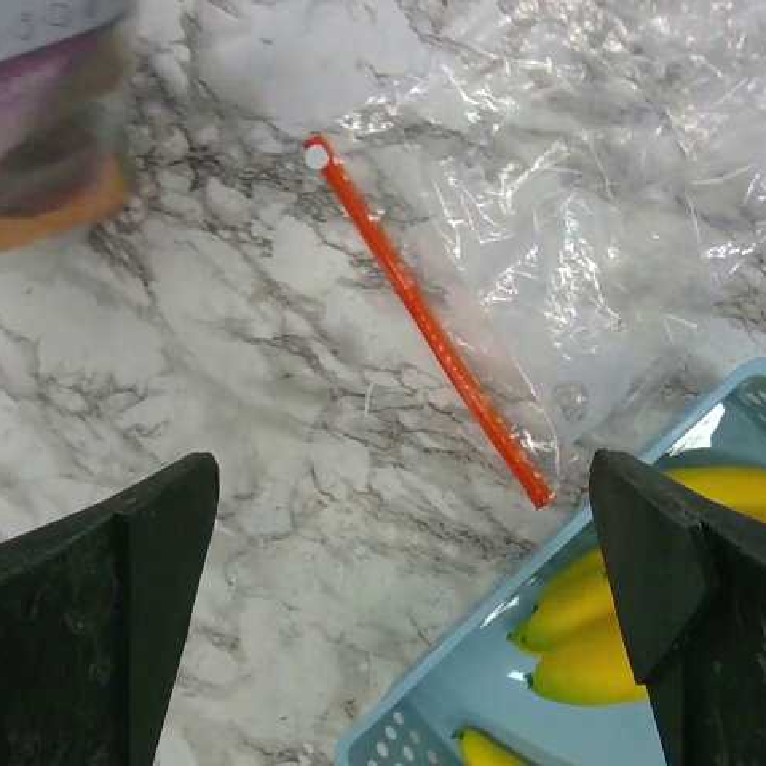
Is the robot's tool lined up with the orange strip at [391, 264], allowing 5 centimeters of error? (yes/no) no
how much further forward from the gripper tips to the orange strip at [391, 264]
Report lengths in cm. approximately 22.1 centimeters
